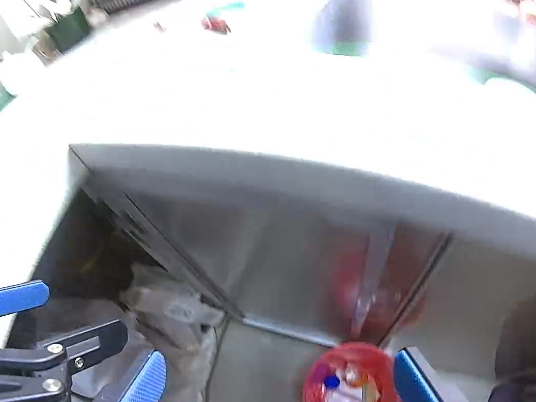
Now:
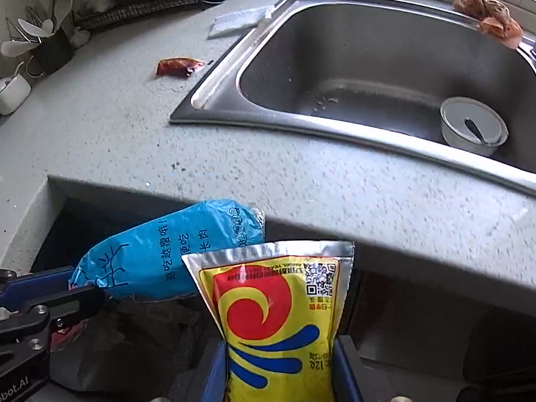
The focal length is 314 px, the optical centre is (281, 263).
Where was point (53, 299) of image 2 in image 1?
moved
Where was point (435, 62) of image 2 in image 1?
[474, 46]
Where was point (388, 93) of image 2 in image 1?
hidden
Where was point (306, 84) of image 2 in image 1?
hidden
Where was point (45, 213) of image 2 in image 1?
[61, 186]
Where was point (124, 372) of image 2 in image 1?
hidden
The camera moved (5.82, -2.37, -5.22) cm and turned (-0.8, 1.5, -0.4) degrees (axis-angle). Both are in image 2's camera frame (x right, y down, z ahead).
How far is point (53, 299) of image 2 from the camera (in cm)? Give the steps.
Same point in image 1: it moved, so can't triangulate
Depth: about 12.3 cm
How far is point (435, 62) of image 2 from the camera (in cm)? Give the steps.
Same point in image 1: (474, 46)
Lens distortion: too large to triangulate
Depth: about 43.6 cm
